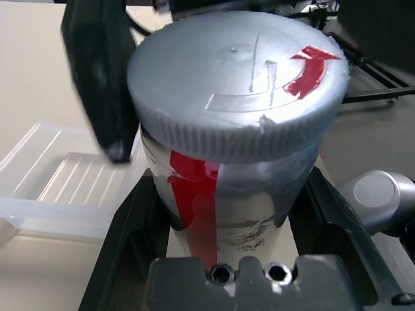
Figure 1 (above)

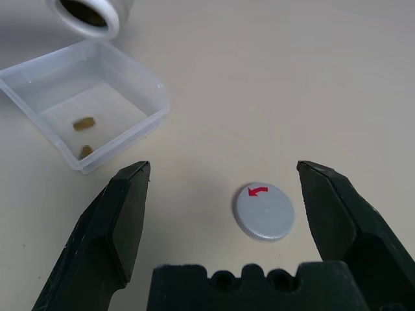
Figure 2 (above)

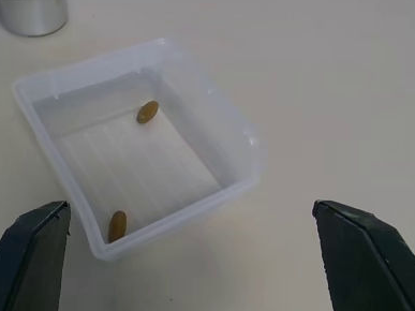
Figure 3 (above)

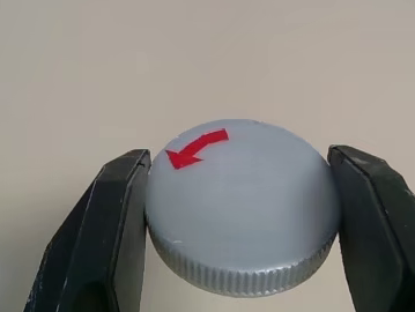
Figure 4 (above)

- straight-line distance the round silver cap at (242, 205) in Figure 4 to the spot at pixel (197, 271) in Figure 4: 1.9 cm
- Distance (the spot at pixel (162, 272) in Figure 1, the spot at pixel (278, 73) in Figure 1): 5.7 cm
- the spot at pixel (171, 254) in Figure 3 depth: 22.8 cm
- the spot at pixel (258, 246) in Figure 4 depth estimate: 10.3 cm
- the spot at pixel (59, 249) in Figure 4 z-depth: 8.5 cm
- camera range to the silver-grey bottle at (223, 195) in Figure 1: 7.2 cm
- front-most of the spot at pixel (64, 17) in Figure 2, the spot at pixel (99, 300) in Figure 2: the spot at pixel (99, 300) in Figure 2
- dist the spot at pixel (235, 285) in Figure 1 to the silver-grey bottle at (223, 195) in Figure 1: 2.3 cm
